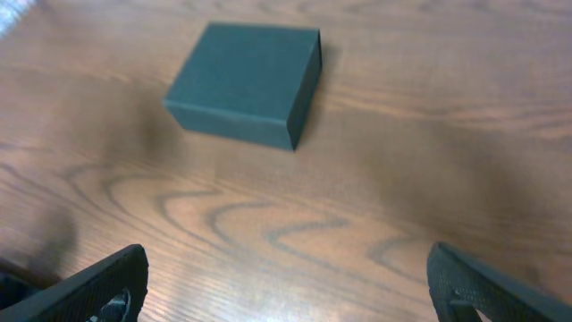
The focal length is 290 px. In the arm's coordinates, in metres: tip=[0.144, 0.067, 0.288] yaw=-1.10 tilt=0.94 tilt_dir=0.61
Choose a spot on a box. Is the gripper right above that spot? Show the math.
Box: pixel (239, 97)
Where the gripper would land: (330, 303)
Gap right in the picture ≈ -0.106 m
Gap up in the picture ≈ 0.258 m
Picture right, in the arm's axes = (cos(yaw), sin(yaw)) = (cos(-1.10), sin(-1.10)) = (0.454, -0.891)
Picture up, in the arm's axes = (-sin(yaw), cos(yaw)) = (0.891, 0.454)
Move = gap right × picture right + gap up × picture up = -0.106 × (0.454, -0.891) + 0.258 × (0.891, 0.454) = (0.182, 0.212) m
Goal = tip + move = (0.144, 0.067) + (0.182, 0.212) = (0.326, 0.279) m
Length of the move = √(0.182² + 0.212²) = 0.279 m
Lined up (within 0.02 m)? 0.279 ≥ 0.02, so no
